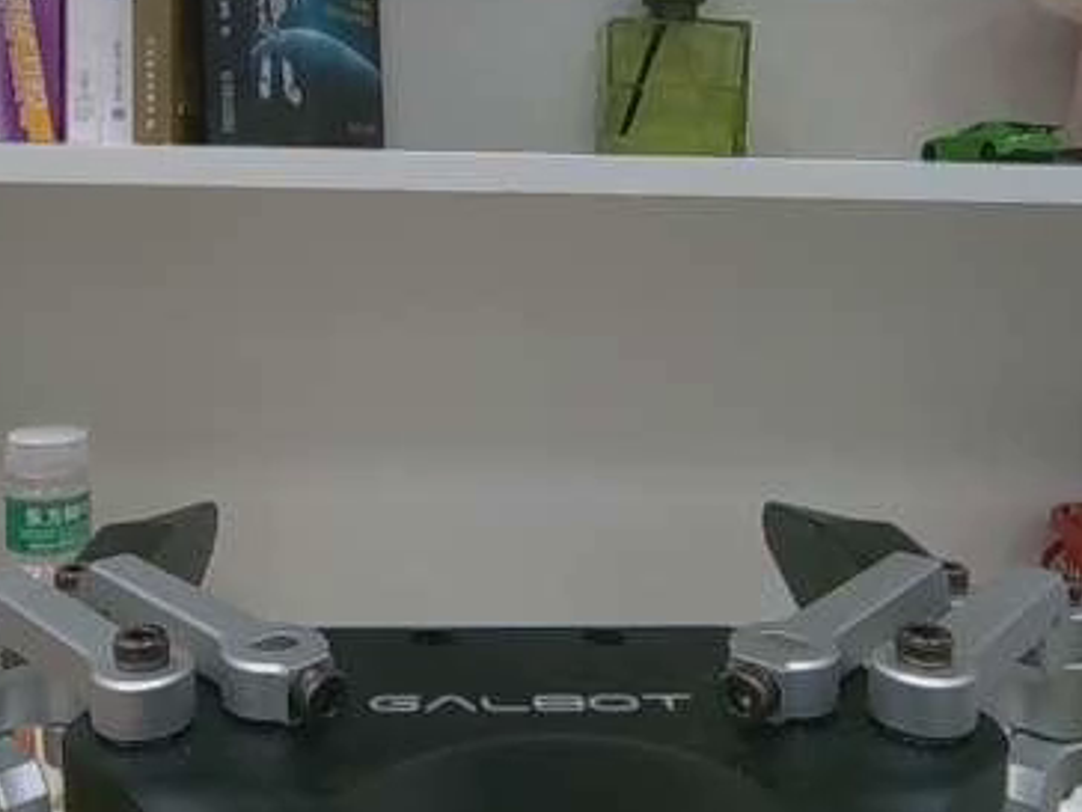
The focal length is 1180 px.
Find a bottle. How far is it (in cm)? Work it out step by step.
Position in the image: (49, 456)
Opposite edges: (4, 502), (90, 502)
Size in pixels = 90 - 4 = 86 px
Actual size ~ 4.0 cm
Depth = focal length * actual size / size in pixels = 1180 * 4.0 / 86 = 54.9 cm
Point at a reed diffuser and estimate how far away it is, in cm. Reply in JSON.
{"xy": [676, 69], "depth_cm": 73.4}
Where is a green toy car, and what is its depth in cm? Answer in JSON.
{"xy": [985, 138], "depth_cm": 59.4}
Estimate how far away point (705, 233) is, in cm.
78.0
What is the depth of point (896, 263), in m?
0.79
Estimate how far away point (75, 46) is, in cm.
58.4
